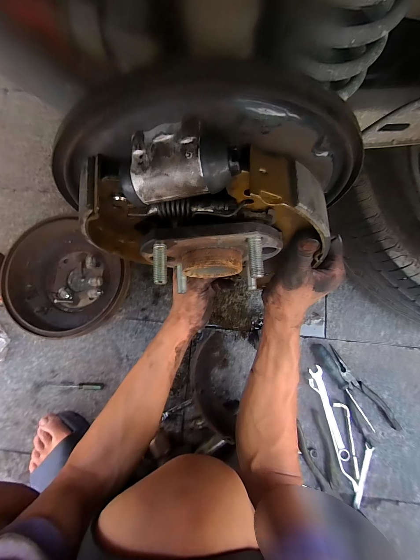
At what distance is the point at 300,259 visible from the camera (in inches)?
9.68

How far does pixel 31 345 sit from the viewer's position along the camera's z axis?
0.570m

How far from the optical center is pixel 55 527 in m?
0.220

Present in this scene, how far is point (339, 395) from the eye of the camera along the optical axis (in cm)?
51.4

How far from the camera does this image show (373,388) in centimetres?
52.0

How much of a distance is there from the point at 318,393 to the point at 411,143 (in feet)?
1.594

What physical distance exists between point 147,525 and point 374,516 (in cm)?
56.1

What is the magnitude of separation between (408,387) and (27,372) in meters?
0.840

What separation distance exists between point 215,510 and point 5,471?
604 millimetres

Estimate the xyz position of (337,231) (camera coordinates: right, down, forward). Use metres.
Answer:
(0.252, -0.095, 0.482)

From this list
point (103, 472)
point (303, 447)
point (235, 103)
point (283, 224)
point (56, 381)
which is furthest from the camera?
point (56, 381)

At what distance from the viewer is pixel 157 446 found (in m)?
0.477

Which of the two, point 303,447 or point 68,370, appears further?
point 68,370

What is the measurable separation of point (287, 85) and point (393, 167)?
0.380 m

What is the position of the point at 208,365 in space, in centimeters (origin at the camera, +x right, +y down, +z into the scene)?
(-0.2, 17.9, 51.2)

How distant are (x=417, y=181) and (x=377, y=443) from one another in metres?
0.502

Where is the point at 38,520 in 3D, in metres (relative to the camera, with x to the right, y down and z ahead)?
(-0.155, 0.218, 0.222)

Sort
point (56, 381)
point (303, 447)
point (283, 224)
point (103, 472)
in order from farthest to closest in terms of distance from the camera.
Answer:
point (56, 381) > point (303, 447) > point (103, 472) > point (283, 224)

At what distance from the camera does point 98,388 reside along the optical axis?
0.541 metres

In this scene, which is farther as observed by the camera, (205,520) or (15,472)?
(15,472)

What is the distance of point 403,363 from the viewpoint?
0.531 m

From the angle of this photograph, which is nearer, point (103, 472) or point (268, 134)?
point (268, 134)

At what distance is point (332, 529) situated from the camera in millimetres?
455
